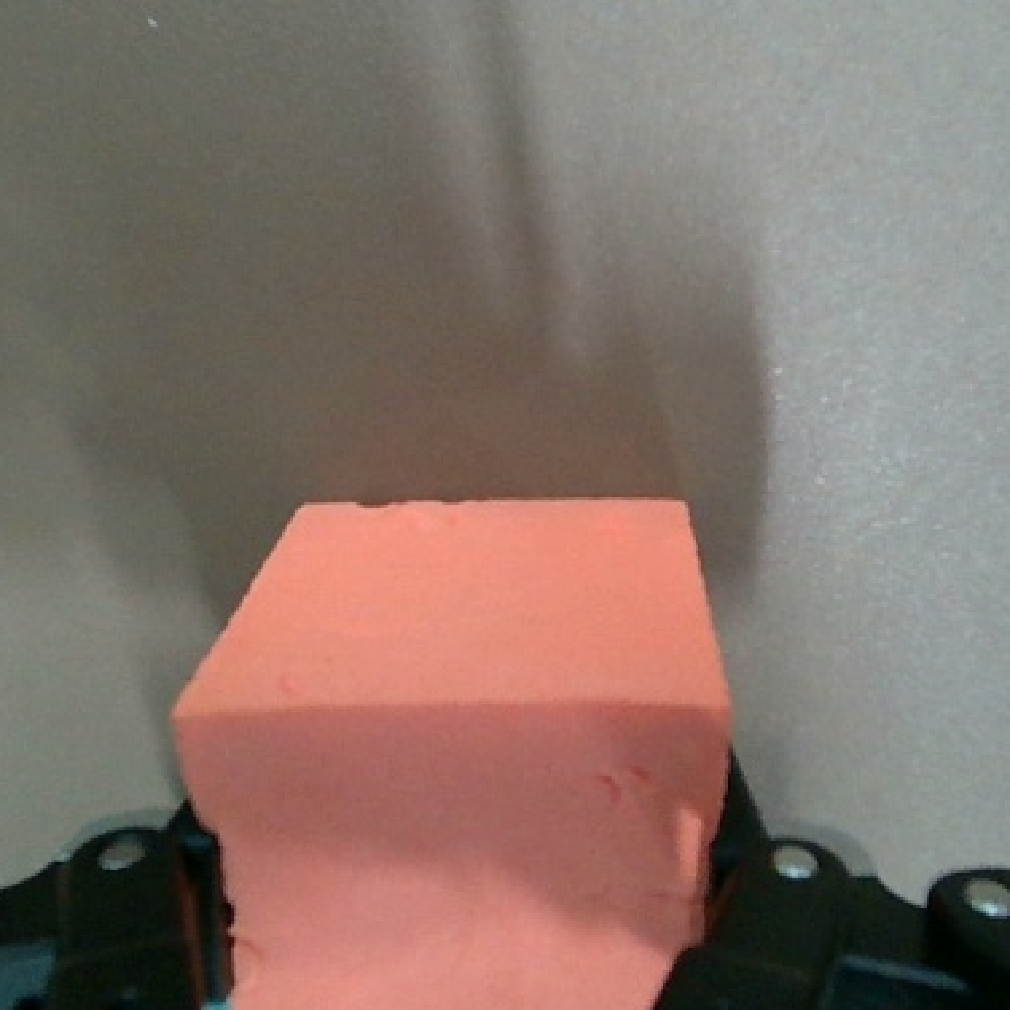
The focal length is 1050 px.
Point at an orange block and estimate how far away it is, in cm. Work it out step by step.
Position in the image: (452, 723)
Edges: (184, 766), (723, 766)
Apparent span = 723 − 184 = 539 px
Physical span ≈ 5.8 cm
Depth = focal length × physical span / apparent span = 1050 × 5.8 / 539 = 11.3 cm
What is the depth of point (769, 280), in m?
0.154
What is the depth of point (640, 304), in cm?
15.6
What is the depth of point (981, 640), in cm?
17.1
